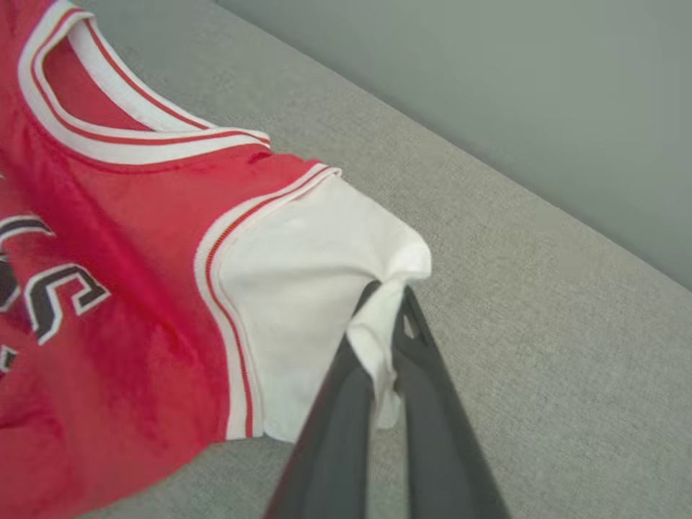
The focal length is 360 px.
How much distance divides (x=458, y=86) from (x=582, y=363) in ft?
0.966

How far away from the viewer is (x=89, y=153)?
21.3 cm

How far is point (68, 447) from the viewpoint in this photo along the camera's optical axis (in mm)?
165

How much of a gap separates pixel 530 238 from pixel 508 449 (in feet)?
0.477

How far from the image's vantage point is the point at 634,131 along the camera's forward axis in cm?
31.5

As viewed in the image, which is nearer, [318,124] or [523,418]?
[523,418]

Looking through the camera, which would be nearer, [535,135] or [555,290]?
[555,290]

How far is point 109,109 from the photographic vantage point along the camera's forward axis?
0.225 m

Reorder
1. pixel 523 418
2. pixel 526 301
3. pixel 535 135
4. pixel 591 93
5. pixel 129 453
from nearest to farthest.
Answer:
pixel 129 453 → pixel 523 418 → pixel 526 301 → pixel 591 93 → pixel 535 135

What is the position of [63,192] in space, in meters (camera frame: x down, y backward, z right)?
(-0.038, -0.209, -0.161)

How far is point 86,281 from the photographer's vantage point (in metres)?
0.188

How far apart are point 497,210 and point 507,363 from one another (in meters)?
0.115

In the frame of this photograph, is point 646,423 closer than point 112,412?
No

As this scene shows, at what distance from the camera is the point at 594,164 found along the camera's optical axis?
0.358 m

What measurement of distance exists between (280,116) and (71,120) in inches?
5.09

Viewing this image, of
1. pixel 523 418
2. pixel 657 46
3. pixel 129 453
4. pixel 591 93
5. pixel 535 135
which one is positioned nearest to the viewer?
pixel 129 453

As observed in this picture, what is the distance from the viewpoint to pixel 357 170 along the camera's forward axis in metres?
0.259

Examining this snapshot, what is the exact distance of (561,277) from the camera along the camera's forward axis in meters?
0.241

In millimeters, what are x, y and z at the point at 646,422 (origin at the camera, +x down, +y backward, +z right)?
(104, -204, 190)

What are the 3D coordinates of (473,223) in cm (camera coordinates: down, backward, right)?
(-2.6, -25.2, 9.3)

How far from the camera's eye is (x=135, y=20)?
0.990ft

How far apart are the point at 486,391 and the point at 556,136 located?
0.298 metres

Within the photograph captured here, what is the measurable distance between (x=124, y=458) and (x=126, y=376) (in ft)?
0.122
